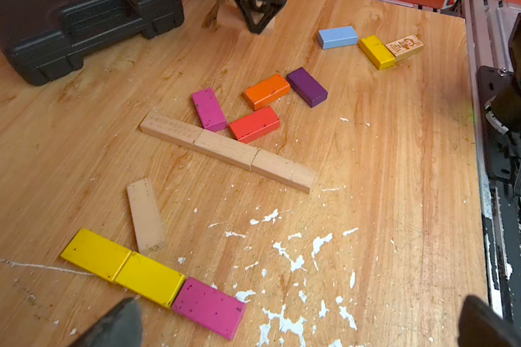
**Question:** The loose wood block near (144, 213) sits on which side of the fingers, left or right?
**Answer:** left

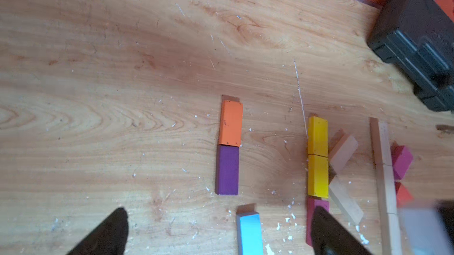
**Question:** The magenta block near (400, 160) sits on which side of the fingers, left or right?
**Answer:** right

